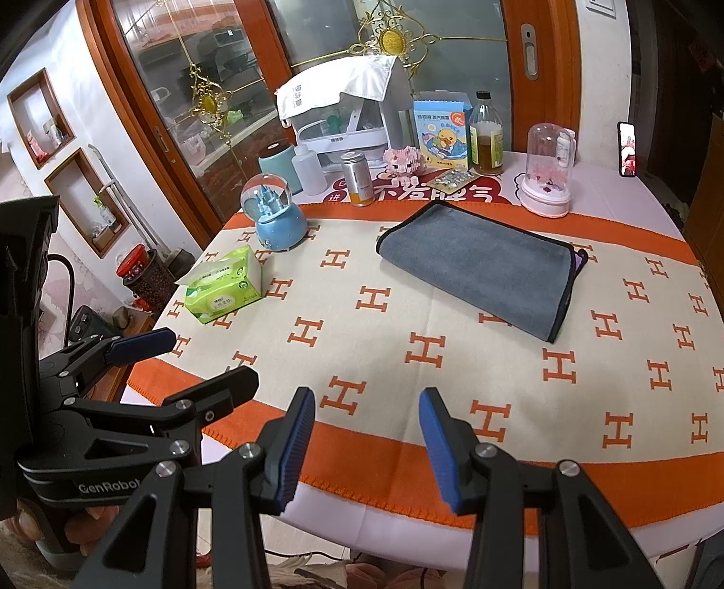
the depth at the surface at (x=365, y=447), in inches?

11.5 inches

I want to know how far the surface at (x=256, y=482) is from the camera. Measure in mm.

67 millimetres

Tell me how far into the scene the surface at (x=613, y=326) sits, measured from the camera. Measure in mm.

296 millimetres

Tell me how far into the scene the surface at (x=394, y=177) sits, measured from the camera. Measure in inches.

26.3 inches

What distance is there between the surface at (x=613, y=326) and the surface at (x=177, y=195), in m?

1.631 metres

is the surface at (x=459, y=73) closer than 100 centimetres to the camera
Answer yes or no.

Yes

